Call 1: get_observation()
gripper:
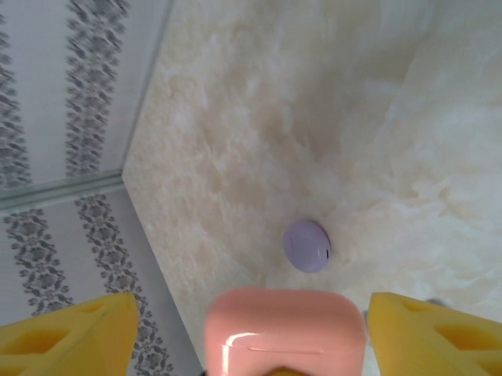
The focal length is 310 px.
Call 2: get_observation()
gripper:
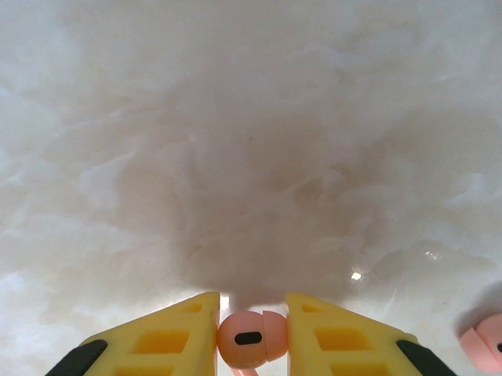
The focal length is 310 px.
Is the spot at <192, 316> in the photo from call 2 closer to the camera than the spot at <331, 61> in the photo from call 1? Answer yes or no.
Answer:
Yes.
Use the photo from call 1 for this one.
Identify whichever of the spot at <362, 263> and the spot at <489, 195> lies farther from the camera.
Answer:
The spot at <362, 263>.
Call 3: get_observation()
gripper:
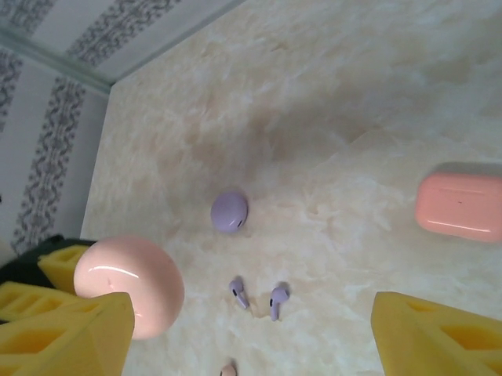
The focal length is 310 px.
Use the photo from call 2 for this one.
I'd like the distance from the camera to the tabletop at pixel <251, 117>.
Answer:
About 8.8 centimeters.
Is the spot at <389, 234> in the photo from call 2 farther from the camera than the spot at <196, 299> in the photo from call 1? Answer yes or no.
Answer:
No.
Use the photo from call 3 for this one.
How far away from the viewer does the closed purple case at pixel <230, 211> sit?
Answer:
About 35.4 centimeters.
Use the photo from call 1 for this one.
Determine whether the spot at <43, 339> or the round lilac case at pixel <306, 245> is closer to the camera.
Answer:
The spot at <43, 339>.
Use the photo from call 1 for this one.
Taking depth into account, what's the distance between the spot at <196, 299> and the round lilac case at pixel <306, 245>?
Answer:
About 34.7 centimeters.
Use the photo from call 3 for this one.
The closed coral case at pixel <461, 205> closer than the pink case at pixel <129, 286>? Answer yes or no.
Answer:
No.
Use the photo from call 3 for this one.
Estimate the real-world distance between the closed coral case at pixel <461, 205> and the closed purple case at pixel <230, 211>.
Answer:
About 22.2 centimeters.
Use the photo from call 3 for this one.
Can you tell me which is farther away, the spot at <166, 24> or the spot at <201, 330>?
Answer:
The spot at <166, 24>.
